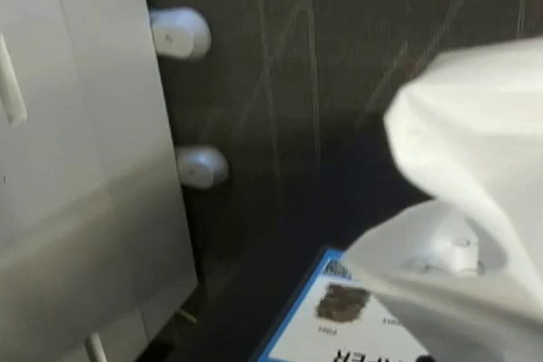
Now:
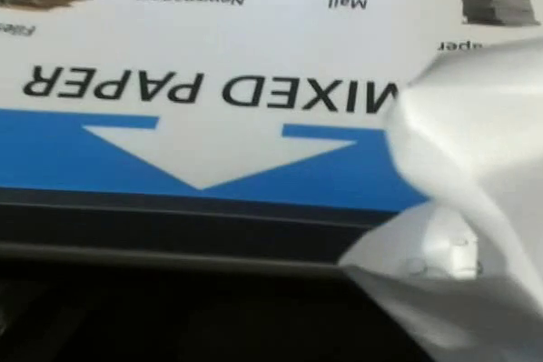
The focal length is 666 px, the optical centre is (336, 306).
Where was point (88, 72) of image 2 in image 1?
[362, 356]
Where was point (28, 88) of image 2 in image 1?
[335, 360]
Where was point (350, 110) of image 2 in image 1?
out of view
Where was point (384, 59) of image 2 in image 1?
out of view
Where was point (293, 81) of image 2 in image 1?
out of view
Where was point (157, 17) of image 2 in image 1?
[393, 333]
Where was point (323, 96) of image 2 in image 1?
out of view
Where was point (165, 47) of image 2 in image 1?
[397, 349]
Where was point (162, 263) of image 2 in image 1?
out of view
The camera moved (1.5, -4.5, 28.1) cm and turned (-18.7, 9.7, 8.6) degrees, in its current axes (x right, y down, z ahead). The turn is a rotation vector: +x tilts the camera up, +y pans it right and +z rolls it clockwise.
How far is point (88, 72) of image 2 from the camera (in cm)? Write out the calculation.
Match in image 1: (362, 356)
Lens distortion: small
With the camera's turn undone = (362, 356) rotated by (18.7, -9.7, -8.6) degrees = (238, 139)
Disparity in x = 238 - 88 = 150 px
Pixels from centre = 238 - 336 = -98 px
Depth = (focal length * move right - pixels from centre * move ahead) / disparity = (666 * 1.5 - (-98) * 28.1) / 150 = (999 - (-2753.8)) / 150 = 3752.8 / 150 = 25.0 cm
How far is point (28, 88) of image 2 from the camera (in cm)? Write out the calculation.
Match in image 1: (335, 360)
Lens distortion: small
With the camera's turn undone = (335, 360) rotated by (18.7, -9.7, -8.6) degrees = (210, 147)
Disparity in x = 210 - 28 = 182 px
Pixels from centre = 210 - 336 = -126 px
Depth = (focal length * move right - pixels from centre * move ahead) / disparity = (666 * 1.5 - (-126) * 28.1) / 182 = (999 - (-3540.6)) / 182 = 4539.6 / 182 = 24.9 cm
